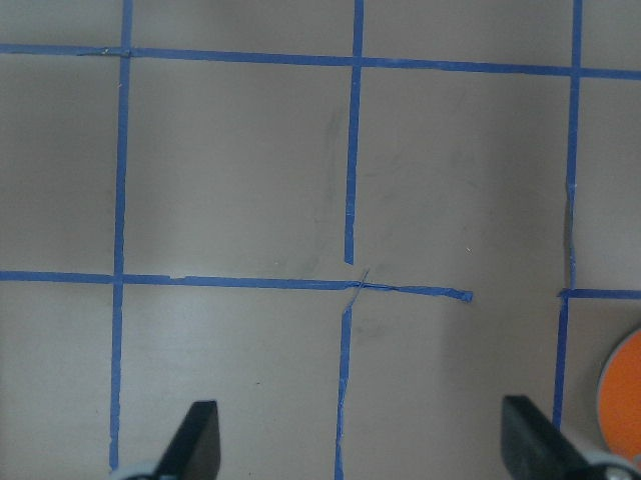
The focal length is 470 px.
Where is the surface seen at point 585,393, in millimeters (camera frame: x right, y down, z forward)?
(291, 168, 511)

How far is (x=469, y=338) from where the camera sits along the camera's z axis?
0.51 m

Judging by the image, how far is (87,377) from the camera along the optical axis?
495 millimetres

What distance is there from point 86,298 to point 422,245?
0.36m

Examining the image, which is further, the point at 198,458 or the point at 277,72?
the point at 277,72

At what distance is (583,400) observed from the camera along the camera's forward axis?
512 mm

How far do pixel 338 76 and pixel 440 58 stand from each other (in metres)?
0.11

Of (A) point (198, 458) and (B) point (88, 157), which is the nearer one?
(A) point (198, 458)

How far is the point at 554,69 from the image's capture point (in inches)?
19.60

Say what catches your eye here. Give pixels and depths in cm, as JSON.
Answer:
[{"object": "orange can", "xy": [626, 400], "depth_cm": 48.7}]

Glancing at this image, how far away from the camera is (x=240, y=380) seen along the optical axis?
1.641 feet

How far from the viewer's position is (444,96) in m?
0.49

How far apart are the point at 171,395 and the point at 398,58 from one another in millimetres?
434

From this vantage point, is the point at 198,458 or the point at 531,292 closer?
the point at 198,458

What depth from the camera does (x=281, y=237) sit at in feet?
1.63

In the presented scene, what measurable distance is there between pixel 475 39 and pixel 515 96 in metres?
0.07

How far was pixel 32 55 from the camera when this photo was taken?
482 mm

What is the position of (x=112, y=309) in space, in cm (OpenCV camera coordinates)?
(-22.2, 7.2, 49.3)
